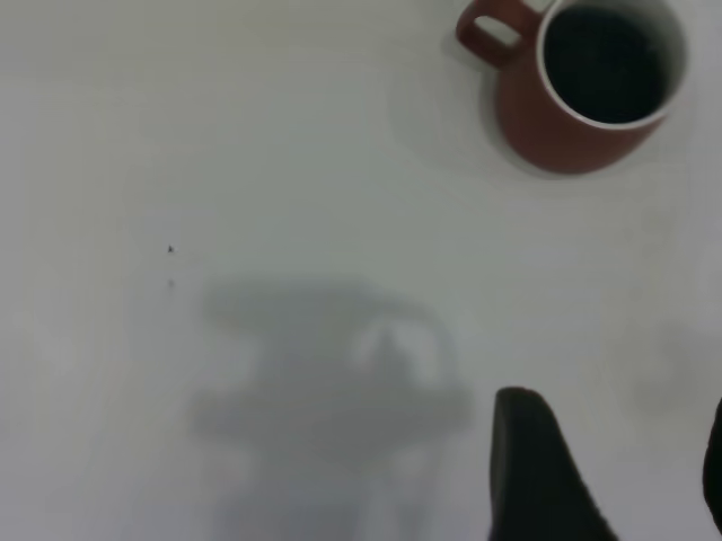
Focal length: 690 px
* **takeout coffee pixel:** can't see any takeout coffee
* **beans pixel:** no beans in this image
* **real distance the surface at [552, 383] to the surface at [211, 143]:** 25.9 cm
